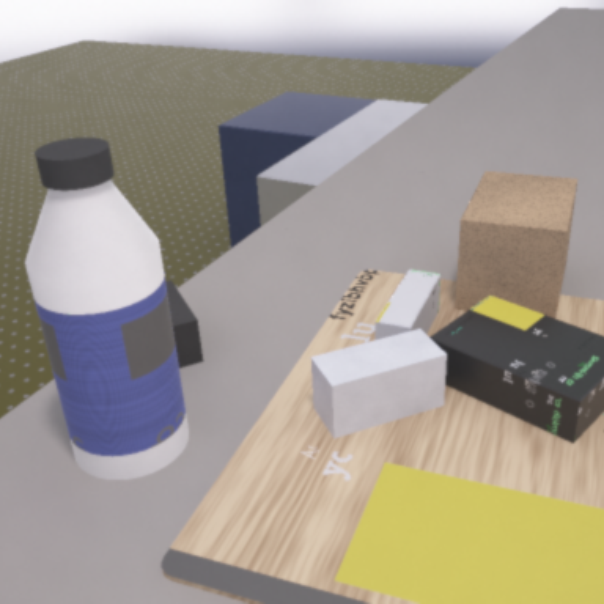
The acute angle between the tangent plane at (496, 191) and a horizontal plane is 0 deg.
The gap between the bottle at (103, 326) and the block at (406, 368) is 6.7 centimeters.
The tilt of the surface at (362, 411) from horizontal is 90 deg.
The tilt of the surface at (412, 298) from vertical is 90 deg.
